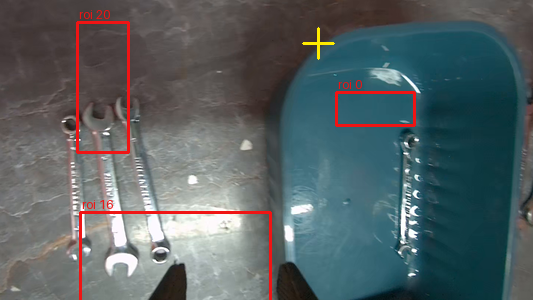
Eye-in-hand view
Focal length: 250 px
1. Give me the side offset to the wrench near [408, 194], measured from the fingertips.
16.0 cm to the right
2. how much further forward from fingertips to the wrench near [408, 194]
11.5 cm
